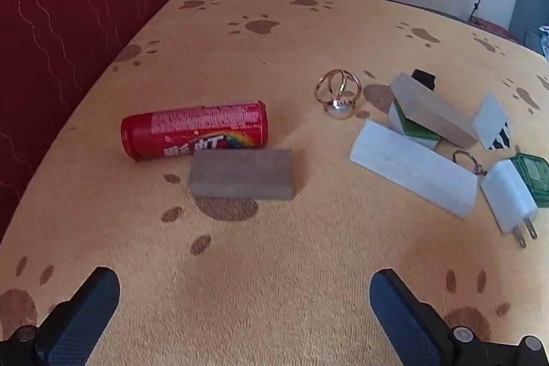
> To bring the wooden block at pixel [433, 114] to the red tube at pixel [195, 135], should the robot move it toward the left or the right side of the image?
left
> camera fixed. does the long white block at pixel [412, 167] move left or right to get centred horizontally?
left
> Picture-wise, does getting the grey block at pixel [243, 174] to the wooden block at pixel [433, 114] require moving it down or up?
up
